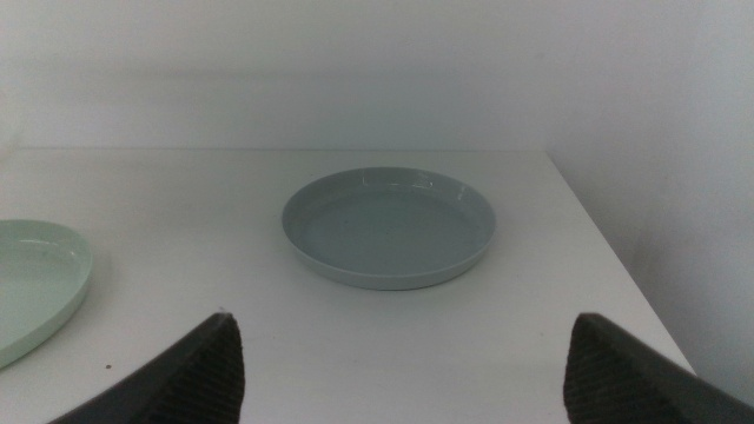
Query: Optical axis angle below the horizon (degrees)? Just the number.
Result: 30
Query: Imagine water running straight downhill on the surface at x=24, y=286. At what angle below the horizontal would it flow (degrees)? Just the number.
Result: 7
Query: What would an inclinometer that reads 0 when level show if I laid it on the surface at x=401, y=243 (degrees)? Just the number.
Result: 2
